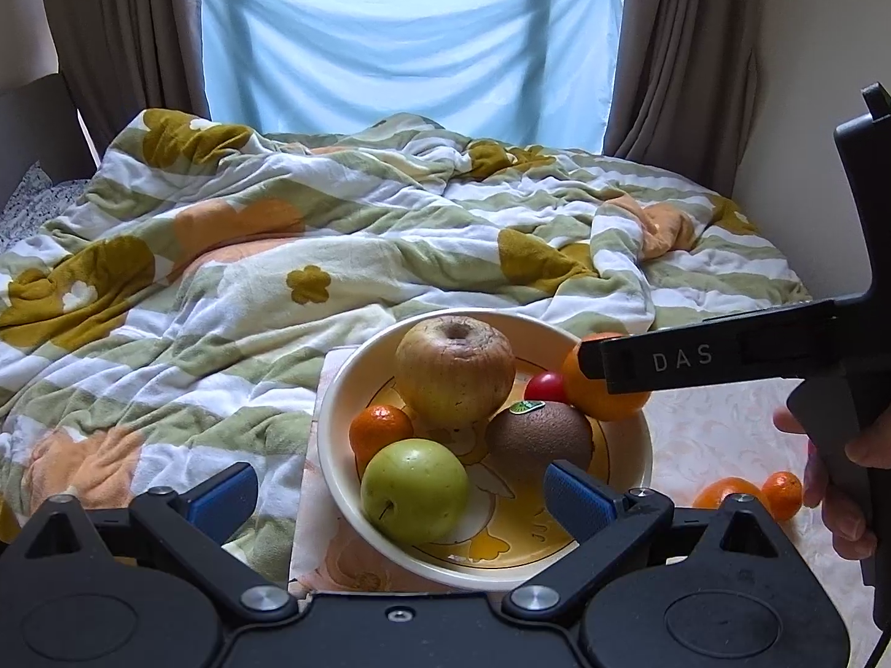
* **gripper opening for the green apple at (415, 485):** 2.0 inches
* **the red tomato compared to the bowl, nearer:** the bowl
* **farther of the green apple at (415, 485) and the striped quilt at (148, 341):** the striped quilt
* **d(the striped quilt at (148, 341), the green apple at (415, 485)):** 22.6 inches
